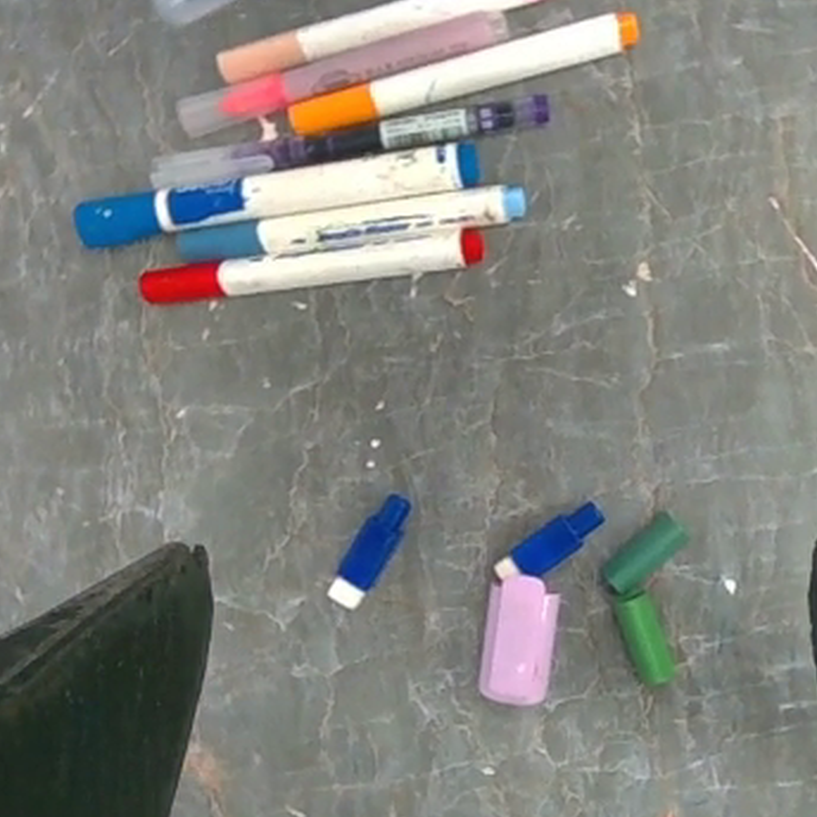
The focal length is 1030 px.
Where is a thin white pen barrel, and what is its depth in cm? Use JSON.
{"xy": [431, 255], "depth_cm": 34.8}
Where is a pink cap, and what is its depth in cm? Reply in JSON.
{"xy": [521, 630], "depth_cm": 34.0}
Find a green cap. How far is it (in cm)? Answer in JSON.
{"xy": [640, 618], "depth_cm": 34.3}
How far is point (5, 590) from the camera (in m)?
0.378
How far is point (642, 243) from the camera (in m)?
0.351
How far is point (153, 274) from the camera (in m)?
0.361
